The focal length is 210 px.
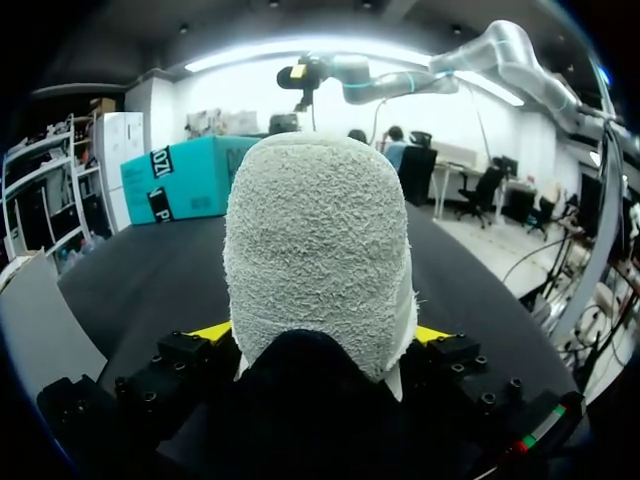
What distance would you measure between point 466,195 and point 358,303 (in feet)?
10.756

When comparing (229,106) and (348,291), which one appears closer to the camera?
(348,291)

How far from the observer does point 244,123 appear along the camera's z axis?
2.418 m

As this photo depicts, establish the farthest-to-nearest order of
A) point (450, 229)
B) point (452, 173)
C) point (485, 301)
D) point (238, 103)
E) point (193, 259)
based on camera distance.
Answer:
point (452, 173), point (238, 103), point (450, 229), point (193, 259), point (485, 301)

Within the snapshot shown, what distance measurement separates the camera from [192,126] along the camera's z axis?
2597 mm

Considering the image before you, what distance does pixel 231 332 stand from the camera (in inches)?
3.40

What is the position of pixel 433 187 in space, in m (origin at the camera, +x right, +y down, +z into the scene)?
(1.726, -0.882, 2.811)

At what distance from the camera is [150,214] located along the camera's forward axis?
358mm

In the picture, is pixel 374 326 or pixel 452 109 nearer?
pixel 374 326

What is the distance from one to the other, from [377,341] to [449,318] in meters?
0.121

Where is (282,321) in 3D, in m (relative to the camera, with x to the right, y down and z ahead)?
(-0.012, 0.024, 0.062)

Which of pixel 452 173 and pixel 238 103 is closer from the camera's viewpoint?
pixel 238 103

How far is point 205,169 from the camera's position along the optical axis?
0.330 meters

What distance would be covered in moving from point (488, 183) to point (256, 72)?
3735 millimetres

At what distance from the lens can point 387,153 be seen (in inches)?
80.86

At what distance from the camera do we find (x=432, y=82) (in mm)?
504

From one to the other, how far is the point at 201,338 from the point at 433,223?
380 millimetres

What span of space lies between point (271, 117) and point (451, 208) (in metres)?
3.081

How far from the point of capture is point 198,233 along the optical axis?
302mm

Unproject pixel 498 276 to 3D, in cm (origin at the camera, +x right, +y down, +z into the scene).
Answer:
(159.3, 27.8, 137.6)

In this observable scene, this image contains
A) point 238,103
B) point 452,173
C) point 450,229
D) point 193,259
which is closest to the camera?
point 193,259

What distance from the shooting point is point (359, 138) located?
8.669 feet

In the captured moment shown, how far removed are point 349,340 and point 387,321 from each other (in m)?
0.014
